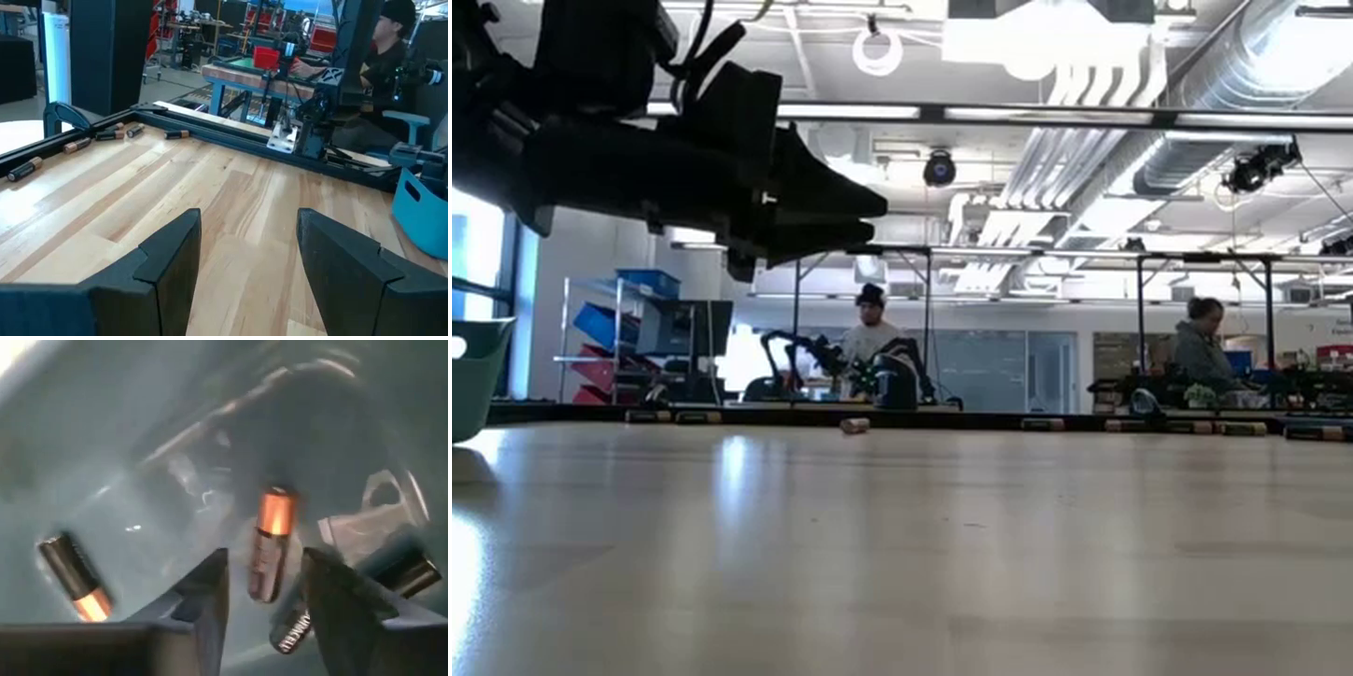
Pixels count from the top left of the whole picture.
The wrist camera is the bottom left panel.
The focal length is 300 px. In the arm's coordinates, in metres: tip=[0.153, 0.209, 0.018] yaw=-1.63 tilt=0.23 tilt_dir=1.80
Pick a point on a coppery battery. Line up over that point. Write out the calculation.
Coppery battery: at (271, 539)
Where the gripper would land: (275, 539)
Error right in the picture ≈ -0.001 m
Error up in the picture ≈ 0.000 m
Picture right, in the arm's axes = (cos(yaw), sin(yaw)) = (cos(-1.63), sin(-1.63)) = (-0.059, -0.998)
Picture up, in the arm's axes = (-sin(yaw), cos(yaw)) = (0.998, -0.059)
Move = error right × picture right + error up × picture up = -0.001 × (-0.059, -0.998) + 0.000 × (0.998, -0.059) = (0.000, 0.001) m
Target = tip + move = (0.153, 0.209) + (0.000, 0.001) = (0.153, 0.210) m
Distance to move = √(0.000² + 0.001²) = 0.001 m
Already lined up (within 0.02 m)? 0.001 < 0.02, so yes
